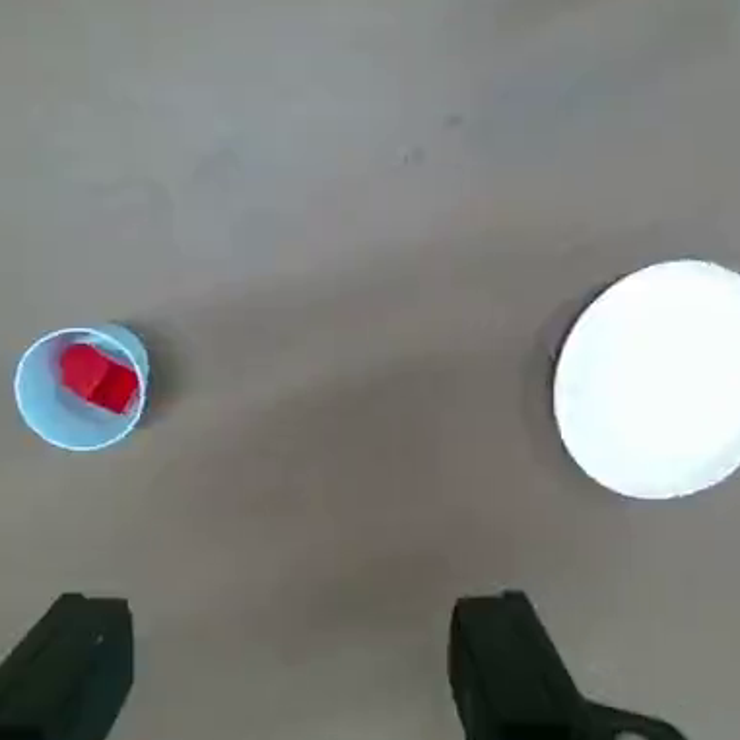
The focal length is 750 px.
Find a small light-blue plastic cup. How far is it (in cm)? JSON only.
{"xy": [59, 418], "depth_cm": 47.8}
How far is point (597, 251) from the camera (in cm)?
55.2
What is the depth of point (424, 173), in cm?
52.6
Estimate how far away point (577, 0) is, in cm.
51.1
